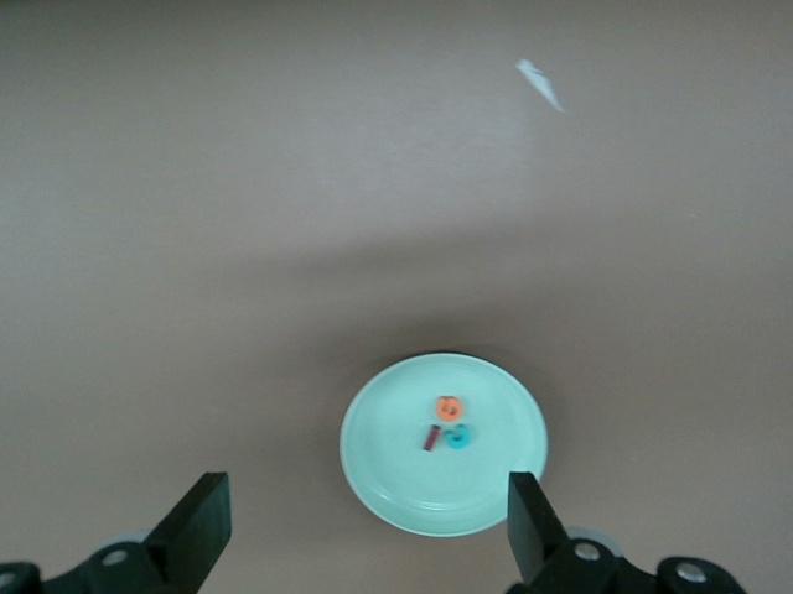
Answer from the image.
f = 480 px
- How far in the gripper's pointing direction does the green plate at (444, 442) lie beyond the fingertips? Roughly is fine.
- About 12 inches, forward only.
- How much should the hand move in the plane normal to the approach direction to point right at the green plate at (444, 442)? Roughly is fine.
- Move 2 inches right and 4 inches down.
